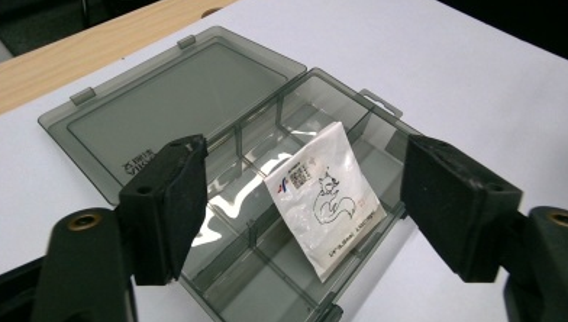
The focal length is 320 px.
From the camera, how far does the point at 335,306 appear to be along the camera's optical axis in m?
0.179

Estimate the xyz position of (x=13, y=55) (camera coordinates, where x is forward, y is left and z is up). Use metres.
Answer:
(1.166, 1.009, 0.393)

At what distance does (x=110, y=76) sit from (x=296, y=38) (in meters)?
0.206

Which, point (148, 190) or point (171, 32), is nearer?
point (148, 190)

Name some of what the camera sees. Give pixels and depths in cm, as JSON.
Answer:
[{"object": "box", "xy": [268, 269], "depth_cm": 22.0}]

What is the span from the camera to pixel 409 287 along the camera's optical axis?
0.221 meters

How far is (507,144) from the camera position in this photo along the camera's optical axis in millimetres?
308

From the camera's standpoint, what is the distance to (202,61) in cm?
32.4

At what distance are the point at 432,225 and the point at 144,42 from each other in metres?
0.389

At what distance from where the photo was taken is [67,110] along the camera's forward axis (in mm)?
266

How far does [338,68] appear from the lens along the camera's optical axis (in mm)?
347

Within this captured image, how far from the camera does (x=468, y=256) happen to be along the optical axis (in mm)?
76

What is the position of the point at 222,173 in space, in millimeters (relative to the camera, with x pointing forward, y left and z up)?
(258, 50, -10)

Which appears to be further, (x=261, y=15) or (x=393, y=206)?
(x=261, y=15)

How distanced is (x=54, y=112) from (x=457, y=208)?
1.007ft

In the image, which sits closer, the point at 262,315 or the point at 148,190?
the point at 148,190

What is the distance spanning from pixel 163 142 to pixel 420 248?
22.2 cm

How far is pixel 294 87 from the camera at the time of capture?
283 millimetres
